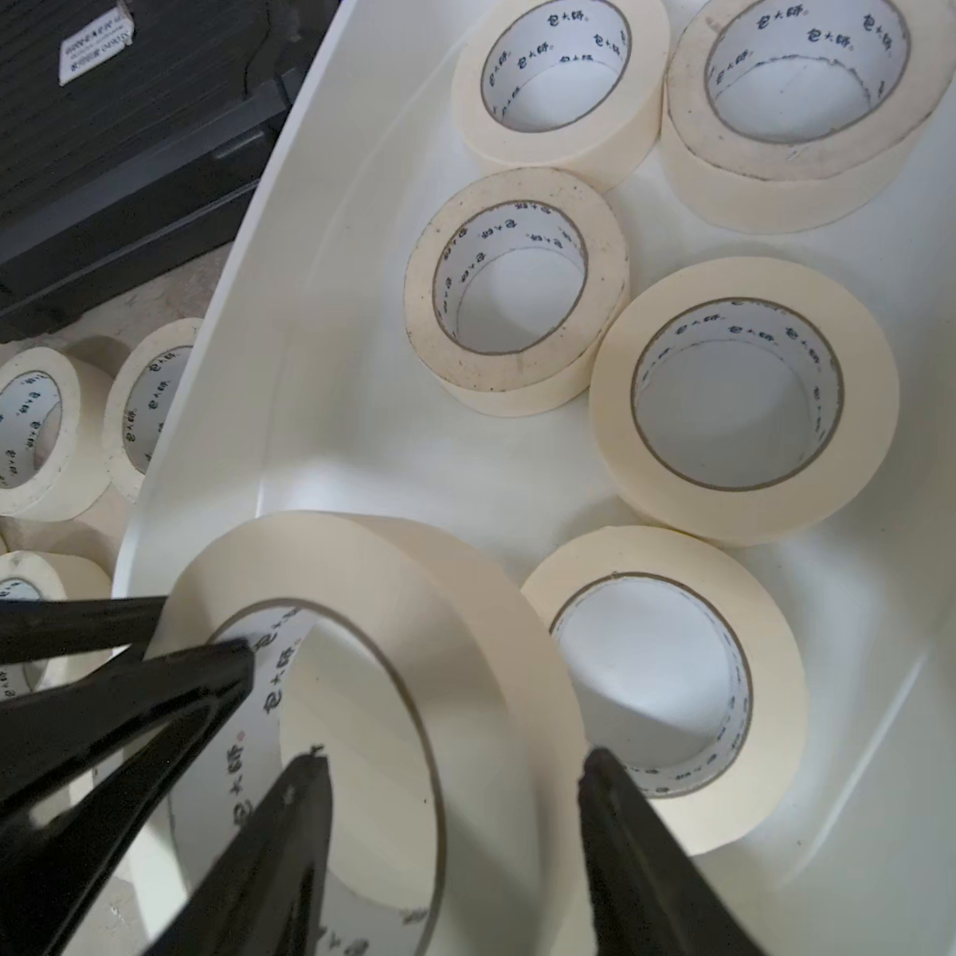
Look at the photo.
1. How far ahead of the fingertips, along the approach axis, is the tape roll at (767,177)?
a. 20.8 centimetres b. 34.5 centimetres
a
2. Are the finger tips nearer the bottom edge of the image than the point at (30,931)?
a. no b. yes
a
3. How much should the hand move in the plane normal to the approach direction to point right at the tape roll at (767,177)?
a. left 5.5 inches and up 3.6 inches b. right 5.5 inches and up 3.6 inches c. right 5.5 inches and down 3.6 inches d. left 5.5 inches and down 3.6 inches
b
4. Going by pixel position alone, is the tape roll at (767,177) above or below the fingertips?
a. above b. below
a
